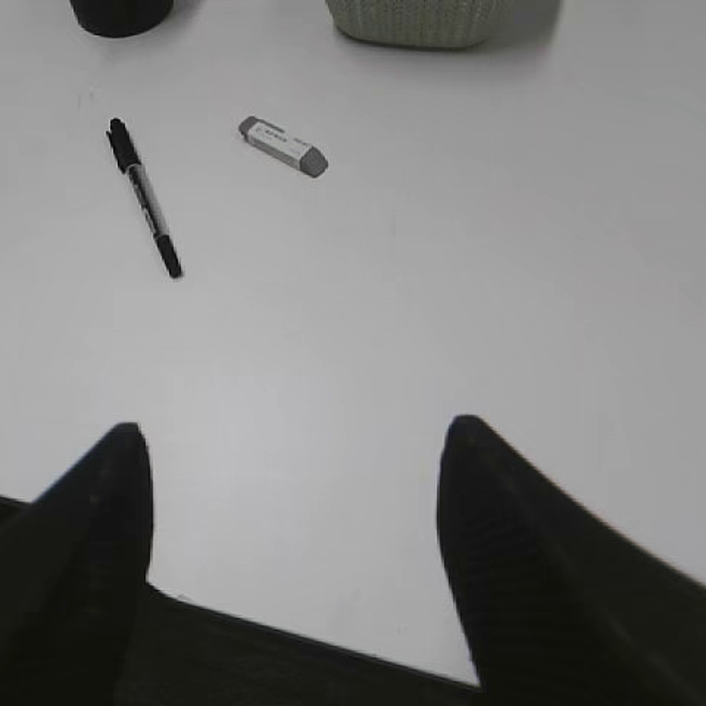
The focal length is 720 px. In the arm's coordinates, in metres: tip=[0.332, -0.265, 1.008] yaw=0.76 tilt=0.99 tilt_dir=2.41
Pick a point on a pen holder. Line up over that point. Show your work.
Pen holder: at (405, 22)
Spot straight below the gripper: (351, 663)
Error right in the image ≈ 0.057 m
Error up in the image ≈ 0.391 m
Image right, in the arm's axes = (cos(yaw), sin(yaw)) = (cos(0.76), sin(0.76)) = (0.725, 0.689)
Image up, in the arm's axes = (-sin(yaw), cos(yaw)) = (-0.689, 0.725)
Move = error right * image right + error up * image up = 0.057 * (0.725, 0.689) + 0.391 * (-0.689, 0.725) = (-0.228, 0.323) m
New position = tip + move = (0.332, -0.265) + (-0.228, 0.323) = (0.104, 0.058) m
Length of the move = sqrt((-0.228)^2 + 0.323^2) = 0.395 m
Lined up before the move (within 0.02 m)? 0.395 >= 0.02, so no
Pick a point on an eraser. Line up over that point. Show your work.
Eraser: at (261, 133)
Spot straight below the gripper: (351, 663)
Error right in the image ≈ -0.042 m
Error up in the image ≈ 0.313 m
Image right, in the arm's axes = (cos(yaw), sin(yaw)) = (cos(0.76), sin(0.76)) = (0.725, 0.689)
Image up, in the arm's axes = (-sin(yaw), cos(yaw)) = (-0.689, 0.725)
Move = error right * image right + error up * image up = -0.042 * (0.725, 0.689) + 0.313 * (-0.689, 0.725) = (-0.246, 0.198) m
New position = tip + move = (0.332, -0.265) + (-0.246, 0.198) = (0.086, -0.067) m
Length of the move = sqrt((-0.246)^2 + 0.198^2) = 0.316 m
Lined up before the move (within 0.02 m)? 0.316 >= 0.02, so no
